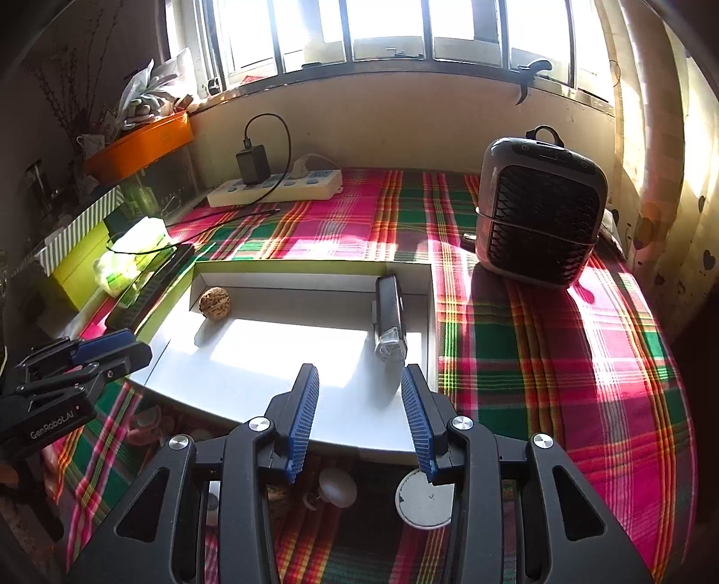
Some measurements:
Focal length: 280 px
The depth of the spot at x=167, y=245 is 34.9 centimetres.
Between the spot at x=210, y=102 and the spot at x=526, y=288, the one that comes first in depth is the spot at x=526, y=288.
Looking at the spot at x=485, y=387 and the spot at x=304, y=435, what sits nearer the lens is the spot at x=304, y=435.
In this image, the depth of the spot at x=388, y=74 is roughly 35.4 centimetres.
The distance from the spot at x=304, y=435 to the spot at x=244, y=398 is 11.8 centimetres.
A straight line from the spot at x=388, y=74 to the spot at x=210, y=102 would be 38.9 centimetres long.
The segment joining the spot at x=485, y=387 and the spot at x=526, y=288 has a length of 11.9 centimetres.
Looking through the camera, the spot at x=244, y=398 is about 18.2 centimetres away.
